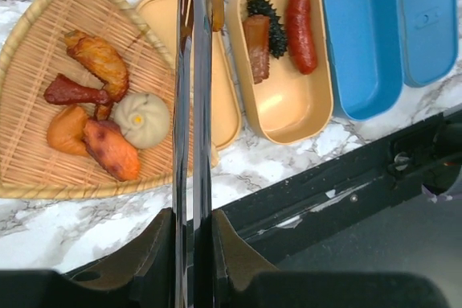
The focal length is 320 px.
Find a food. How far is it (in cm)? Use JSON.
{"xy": [141, 115], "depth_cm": 31.7}
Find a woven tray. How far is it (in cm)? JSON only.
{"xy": [26, 170], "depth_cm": 31.9}
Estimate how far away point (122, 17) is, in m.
0.303
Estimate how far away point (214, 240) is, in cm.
10.3
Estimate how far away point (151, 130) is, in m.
0.324
